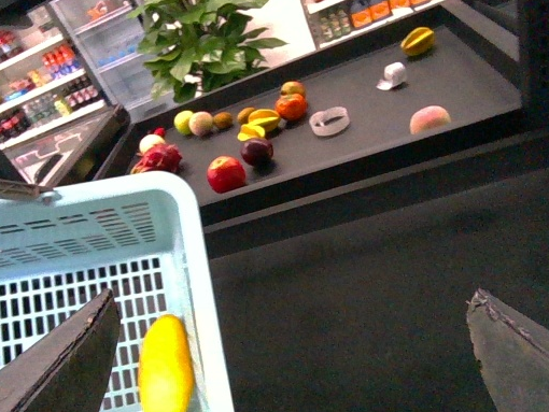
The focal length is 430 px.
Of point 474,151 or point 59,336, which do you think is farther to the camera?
point 474,151

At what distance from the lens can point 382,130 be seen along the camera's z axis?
1.016 m

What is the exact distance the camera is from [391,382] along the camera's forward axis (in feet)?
1.828

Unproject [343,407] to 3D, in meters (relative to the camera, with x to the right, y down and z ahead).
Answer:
(0.088, 0.258, 0.554)

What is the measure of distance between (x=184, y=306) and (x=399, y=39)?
3.945 feet

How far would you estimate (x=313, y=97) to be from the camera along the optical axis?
1.304 m

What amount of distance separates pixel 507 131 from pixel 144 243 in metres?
0.668

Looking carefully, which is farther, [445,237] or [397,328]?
[445,237]

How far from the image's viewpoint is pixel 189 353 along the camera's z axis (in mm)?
471

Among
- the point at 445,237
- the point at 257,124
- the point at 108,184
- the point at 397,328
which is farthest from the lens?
the point at 257,124

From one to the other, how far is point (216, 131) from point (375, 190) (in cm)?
74.6

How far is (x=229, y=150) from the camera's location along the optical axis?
124.6 centimetres

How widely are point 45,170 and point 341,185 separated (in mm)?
955

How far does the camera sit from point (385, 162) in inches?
33.27

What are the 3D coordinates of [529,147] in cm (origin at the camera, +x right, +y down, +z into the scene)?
(41.5, -9.5, 72.1)

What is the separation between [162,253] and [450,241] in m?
0.447

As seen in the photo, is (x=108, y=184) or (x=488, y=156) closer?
(x=108, y=184)

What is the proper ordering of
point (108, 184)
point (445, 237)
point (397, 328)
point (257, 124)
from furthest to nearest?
point (257, 124) → point (445, 237) → point (397, 328) → point (108, 184)

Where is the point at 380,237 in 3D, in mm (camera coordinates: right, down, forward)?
(183, 54, 756)

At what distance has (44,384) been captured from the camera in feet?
0.223

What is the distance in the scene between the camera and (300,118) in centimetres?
122.0

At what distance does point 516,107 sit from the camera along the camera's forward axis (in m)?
0.778

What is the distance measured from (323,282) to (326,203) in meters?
0.151
